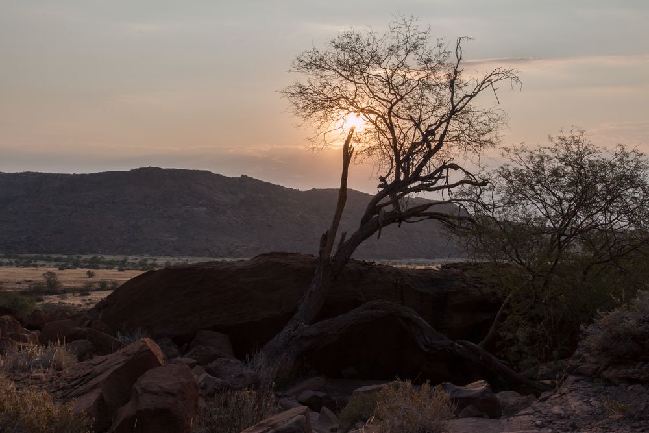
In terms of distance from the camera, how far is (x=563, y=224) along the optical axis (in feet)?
50.3

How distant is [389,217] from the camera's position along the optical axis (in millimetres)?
16312

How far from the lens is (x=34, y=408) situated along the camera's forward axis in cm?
754

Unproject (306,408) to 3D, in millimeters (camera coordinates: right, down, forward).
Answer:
(-222, 2302, 7863)

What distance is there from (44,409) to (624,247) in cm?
1306

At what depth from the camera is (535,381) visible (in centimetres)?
1378

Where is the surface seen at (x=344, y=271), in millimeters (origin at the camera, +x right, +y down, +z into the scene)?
(546, 1456, 17531)

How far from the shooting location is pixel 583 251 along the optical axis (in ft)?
50.8

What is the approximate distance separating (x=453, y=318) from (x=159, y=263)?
172 feet

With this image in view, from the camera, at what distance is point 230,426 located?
8797 millimetres

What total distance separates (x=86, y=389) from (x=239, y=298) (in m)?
8.05

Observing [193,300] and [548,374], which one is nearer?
[548,374]

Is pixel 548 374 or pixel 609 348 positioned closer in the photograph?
pixel 609 348

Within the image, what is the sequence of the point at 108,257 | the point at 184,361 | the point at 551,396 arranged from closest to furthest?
the point at 551,396, the point at 184,361, the point at 108,257

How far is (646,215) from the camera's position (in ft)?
49.8

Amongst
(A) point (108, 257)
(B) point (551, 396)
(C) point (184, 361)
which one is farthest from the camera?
(A) point (108, 257)

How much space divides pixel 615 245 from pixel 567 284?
195cm

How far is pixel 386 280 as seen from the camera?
1777cm

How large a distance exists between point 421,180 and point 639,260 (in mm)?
5457

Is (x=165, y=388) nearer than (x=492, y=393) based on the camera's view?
Yes

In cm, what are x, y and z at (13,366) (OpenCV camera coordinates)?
(-493, 238, 1041)

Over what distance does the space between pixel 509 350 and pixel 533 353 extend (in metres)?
0.86

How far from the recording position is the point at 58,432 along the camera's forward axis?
751 cm
